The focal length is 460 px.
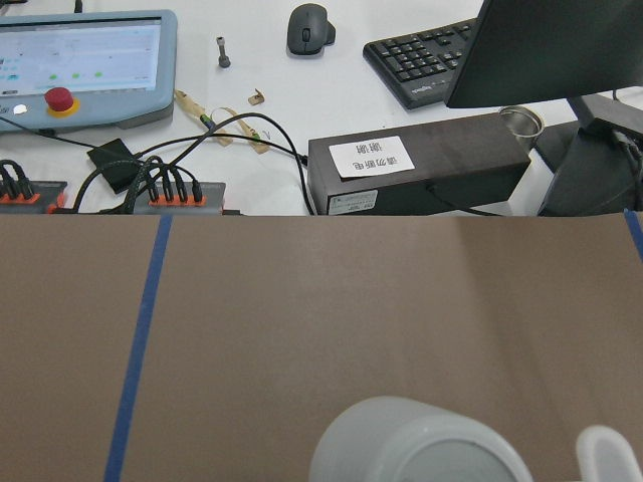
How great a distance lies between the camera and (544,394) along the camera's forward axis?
322mm

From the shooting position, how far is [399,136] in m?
0.507

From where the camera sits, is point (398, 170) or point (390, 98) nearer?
point (398, 170)

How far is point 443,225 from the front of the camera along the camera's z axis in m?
0.398

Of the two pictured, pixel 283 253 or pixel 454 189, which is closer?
pixel 283 253

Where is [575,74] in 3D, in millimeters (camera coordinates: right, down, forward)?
(234, -153, 429)

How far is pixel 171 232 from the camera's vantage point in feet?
1.247

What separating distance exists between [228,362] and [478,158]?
0.336 metres

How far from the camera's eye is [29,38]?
633 millimetres

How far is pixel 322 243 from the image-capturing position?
381 millimetres

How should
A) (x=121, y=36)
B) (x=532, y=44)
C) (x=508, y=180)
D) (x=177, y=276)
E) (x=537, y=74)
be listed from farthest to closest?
1. (x=121, y=36)
2. (x=508, y=180)
3. (x=537, y=74)
4. (x=532, y=44)
5. (x=177, y=276)

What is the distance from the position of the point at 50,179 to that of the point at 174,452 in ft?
1.251

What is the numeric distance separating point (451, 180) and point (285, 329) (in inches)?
9.98

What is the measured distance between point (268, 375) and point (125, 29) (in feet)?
1.851

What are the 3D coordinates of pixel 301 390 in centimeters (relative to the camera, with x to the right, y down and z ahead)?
(-1.4, 10.2, 31.5)

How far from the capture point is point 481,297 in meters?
0.361

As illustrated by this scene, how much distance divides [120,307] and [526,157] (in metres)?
0.424

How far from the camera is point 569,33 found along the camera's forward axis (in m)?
0.382

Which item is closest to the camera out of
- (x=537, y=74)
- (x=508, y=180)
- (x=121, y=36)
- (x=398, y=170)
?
(x=537, y=74)

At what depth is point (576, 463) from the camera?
298mm

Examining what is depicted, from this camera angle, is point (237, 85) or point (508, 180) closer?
point (508, 180)

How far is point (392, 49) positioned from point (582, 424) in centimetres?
54.7

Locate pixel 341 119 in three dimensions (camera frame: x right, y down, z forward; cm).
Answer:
(2.4, -15.9, 61.6)
